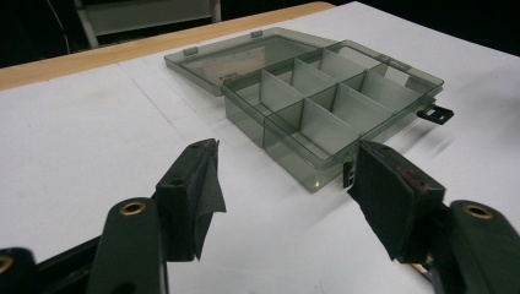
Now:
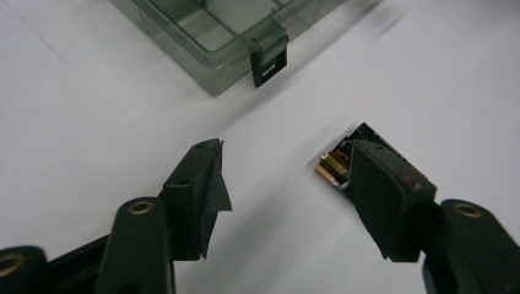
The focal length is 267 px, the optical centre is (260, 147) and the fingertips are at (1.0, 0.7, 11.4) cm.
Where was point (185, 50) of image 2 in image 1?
[296, 157]
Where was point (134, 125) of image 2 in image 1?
[253, 210]
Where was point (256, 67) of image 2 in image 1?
[347, 172]
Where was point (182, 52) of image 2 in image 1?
[291, 156]
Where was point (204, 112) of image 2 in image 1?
[305, 203]
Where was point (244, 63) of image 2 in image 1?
[337, 169]
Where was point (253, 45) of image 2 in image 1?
[346, 157]
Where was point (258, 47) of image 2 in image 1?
[351, 158]
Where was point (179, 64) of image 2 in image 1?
[284, 168]
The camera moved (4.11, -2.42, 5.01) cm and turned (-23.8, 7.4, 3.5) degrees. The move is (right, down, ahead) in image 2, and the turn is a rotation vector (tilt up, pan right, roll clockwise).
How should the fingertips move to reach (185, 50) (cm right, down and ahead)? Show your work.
Match in image 1: (296, 157)
Lens distortion: small
Without the rotation = (296, 157) rotated by (23.8, -7.4, -3.5) degrees = (259, 40)
Parallax in x = 259 − 185 = 74 px
Pixels from centre = 259 − 260 = -1 px
Depth = (focal length × move right − pixels from centre × move ahead) / parallax = (267 × 4.11 − (-1) × 5.01) / 74 = (1097.37 − (-5.01)) / 74 = 1102.38 / 74 = 14.9 cm
Right of the camera = (x − centre x) × depth / focal length = (185 − 260) × 14.9 / 267 = -4.2 cm
Down from the camera = (y − centre y) × depth / focal length = (50 − 147) × 14.9 / 267 = -5.4 cm
Offset = (right, down, depth) − fingertips = (-4.2, -5.4, 14.9) − (1.0, 0.7, 11.4) = (-5.2, -6.1, 3.5) cm
Between the fingers? no
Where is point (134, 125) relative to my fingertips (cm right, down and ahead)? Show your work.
Match in image 1: (253, 210)
Lens distortion: small
Without the rotation = (253, 210) rotated by (23.8, -7.4, -3.5) degrees = (218, 99)
Parallax in x = 218 − 134 = 84 px
Pixels from centre = 218 − 260 = -42 px
Depth = (focal length × move right − pixels from centre × move ahead) / parallax = (267 × 4.11 − (-42) × 5.01) / 84 = (1097.37 − (-210.42)) / 84 = 1307.79 / 84 = 15.6 cm
Right of the camera = (x − centre x) × depth / focal length = (134 − 260) × 15.6 / 267 = -7.4 cm
Down from the camera = (y − centre y) × depth / focal length = (125 − 147) × 15.6 / 267 = -1.3 cm
Offset = (right, down, depth) − fingertips = (-7.4, -1.3, 15.6) − (1.0, 0.7, 11.4) = (-8.4, -2.0, 4.2) cm
Between the fingers? no
